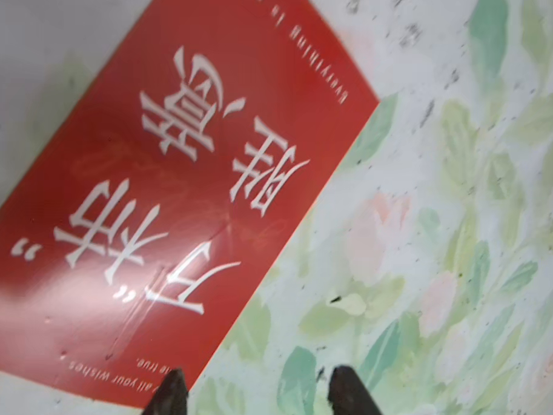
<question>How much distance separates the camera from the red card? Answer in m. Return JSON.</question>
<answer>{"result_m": 0.13}</answer>
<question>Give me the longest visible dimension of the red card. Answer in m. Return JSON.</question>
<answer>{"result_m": 0.15}</answer>
